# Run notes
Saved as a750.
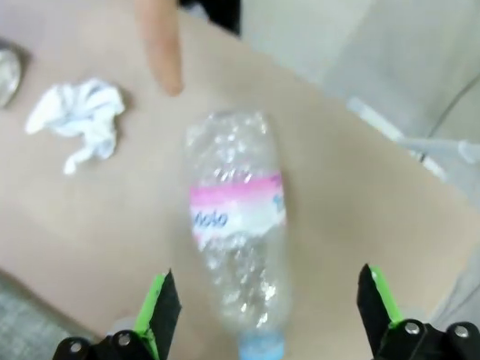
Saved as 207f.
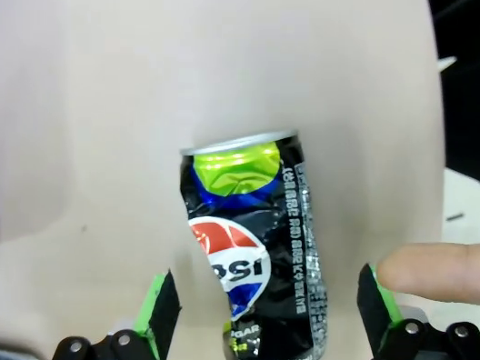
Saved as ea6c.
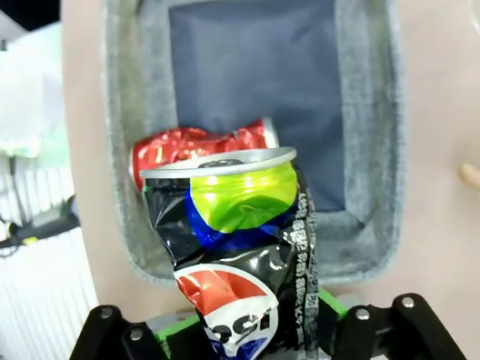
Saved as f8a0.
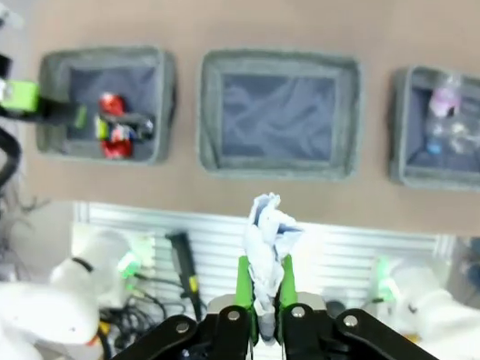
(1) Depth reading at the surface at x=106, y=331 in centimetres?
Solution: approx. 86.6 centimeters
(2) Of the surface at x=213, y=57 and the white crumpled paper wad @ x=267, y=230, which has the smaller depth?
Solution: the white crumpled paper wad @ x=267, y=230
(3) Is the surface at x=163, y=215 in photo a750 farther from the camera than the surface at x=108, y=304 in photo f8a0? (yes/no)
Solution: no
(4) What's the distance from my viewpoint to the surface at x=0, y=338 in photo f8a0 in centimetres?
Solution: approx. 43.9 centimeters
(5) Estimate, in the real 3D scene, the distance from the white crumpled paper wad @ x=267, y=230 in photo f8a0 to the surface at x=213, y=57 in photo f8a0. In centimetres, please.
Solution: approx. 51.9 centimeters
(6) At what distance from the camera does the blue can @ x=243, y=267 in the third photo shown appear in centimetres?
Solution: approx. 8.9 centimeters
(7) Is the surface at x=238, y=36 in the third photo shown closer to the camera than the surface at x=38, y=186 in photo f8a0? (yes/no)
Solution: yes
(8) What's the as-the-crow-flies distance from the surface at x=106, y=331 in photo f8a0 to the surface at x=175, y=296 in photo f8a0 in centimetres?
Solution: approx. 26.1 centimeters
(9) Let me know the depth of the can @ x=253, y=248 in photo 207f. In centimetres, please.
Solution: approx. 12.4 centimeters
